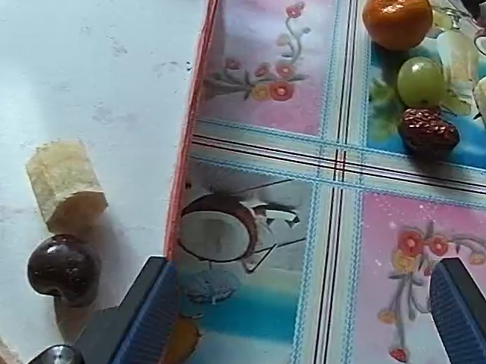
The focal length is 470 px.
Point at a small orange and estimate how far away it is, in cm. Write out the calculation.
Pixel: (395, 15)
Edge pixels: (362, 16), (432, 16)
Size in pixels = 432 - 362 = 70 px
Actual size: about 3.7 cm
Depth = focal length * actual size / size in pixels = 470 * 3.7 / 70 = 24.8 cm
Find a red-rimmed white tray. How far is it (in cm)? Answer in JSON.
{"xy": [30, 29], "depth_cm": 22.1}
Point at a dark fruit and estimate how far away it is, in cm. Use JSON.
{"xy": [64, 267], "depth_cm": 14.0}
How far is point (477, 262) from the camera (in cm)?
19.3
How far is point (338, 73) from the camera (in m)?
0.237
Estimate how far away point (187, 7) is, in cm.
24.4
